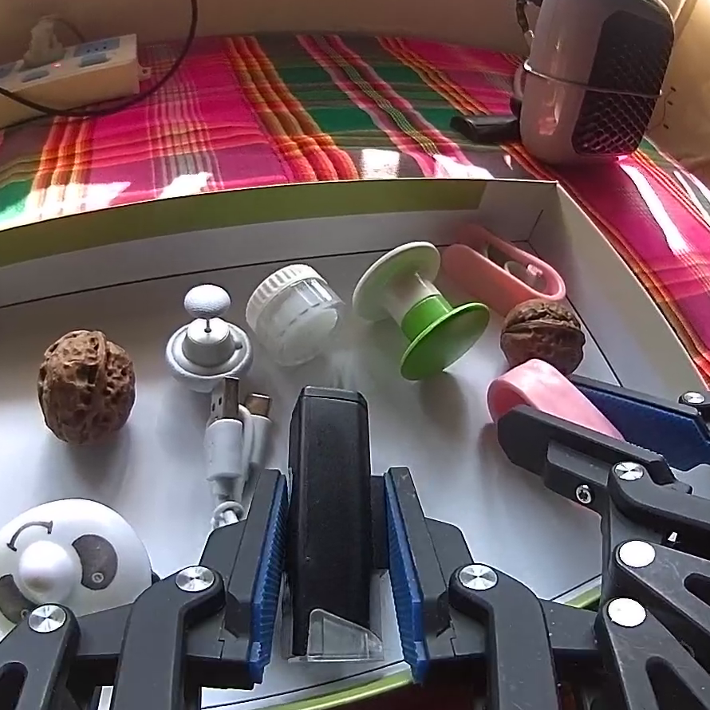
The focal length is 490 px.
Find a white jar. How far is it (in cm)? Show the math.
Location: (293, 312)
Edges: (258, 344), (329, 288)
Size in the image = √((329 − 258)² + (344 − 288)²) = 90 px
Real size ≈ 2.7 cm
Depth = focal length × real size ÷ size in the image = 490 × 2.7 ÷ 90 = 14.7 cm
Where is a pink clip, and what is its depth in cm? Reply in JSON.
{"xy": [506, 270], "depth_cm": 17.7}
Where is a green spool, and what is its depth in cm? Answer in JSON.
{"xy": [424, 309], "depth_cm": 14.4}
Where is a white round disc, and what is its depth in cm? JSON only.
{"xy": [61, 562], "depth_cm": 9.0}
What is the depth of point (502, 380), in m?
0.142
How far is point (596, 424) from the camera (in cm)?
12.6
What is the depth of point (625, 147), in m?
0.266
